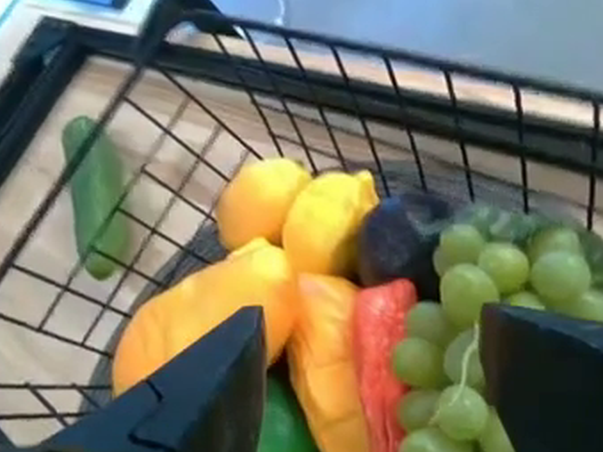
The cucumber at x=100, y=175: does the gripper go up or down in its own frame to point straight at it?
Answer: Down.
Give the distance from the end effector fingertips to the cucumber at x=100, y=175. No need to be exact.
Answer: About 39 centimetres.
